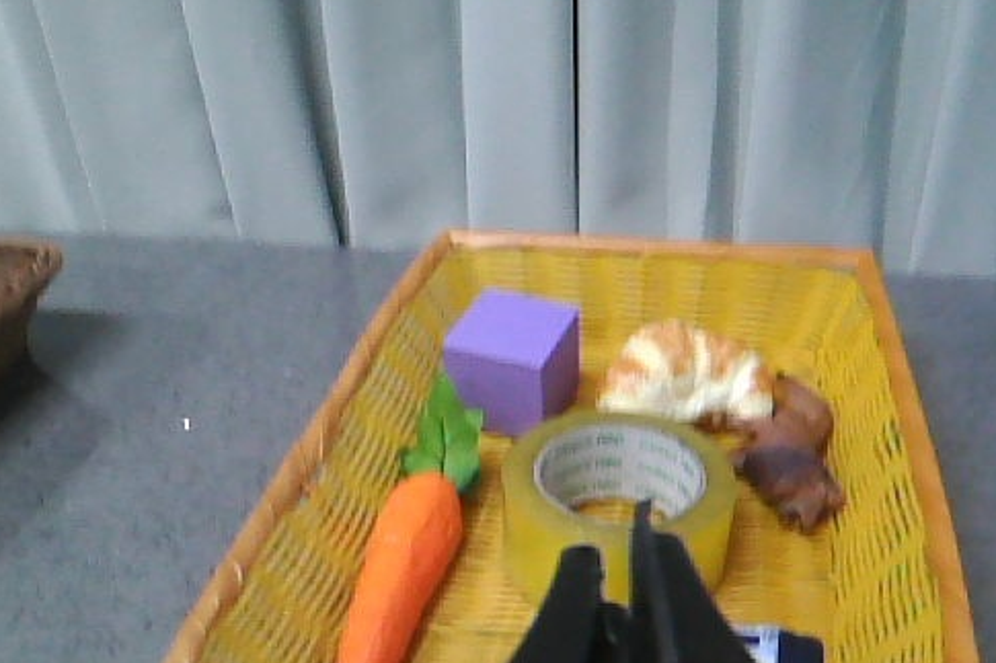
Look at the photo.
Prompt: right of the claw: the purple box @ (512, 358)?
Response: No.

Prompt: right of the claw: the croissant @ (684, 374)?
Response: Yes.

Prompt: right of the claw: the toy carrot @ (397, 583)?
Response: No.

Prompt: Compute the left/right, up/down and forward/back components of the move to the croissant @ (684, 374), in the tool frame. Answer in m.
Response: Right 0.04 meters / down 0.14 meters / forward 0.42 meters.

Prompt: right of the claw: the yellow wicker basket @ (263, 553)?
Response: No.

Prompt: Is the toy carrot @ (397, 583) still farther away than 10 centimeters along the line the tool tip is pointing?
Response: Yes.

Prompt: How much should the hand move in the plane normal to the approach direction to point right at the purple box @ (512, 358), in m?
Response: Left 0.06 meters / down 0.12 meters.

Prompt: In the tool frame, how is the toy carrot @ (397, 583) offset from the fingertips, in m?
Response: Left 0.10 meters / down 0.18 meters / forward 0.28 meters.

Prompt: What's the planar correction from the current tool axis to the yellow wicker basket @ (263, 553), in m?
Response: Left 0.15 meters / down 0.16 meters.

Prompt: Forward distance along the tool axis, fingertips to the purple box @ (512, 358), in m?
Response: About 0.40 meters.

